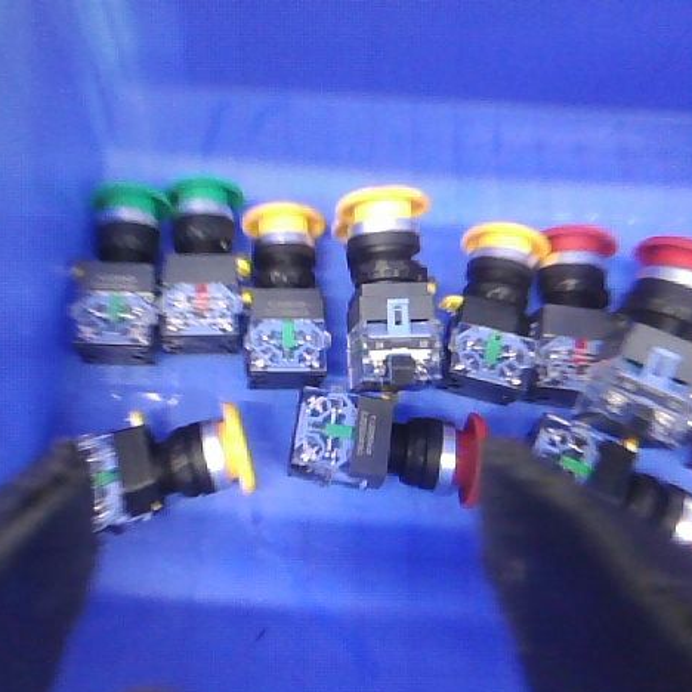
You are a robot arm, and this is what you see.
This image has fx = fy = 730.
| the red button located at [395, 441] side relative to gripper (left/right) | right |
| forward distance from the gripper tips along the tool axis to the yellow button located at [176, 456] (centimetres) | 14 |
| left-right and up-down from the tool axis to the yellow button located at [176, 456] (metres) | 0.04 left, 0.07 down |
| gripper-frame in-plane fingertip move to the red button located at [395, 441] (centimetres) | 5 right, 7 down |
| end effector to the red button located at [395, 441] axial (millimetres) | 151 |
